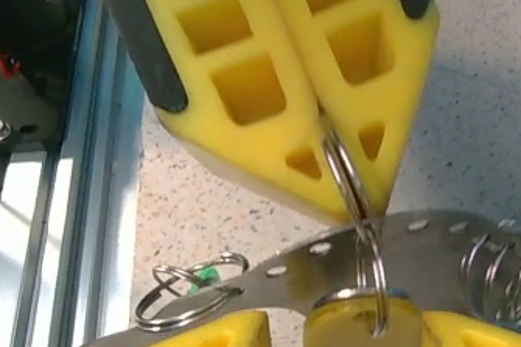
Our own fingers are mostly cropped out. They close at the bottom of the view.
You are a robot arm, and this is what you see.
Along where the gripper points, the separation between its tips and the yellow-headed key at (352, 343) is 10 millimeters.
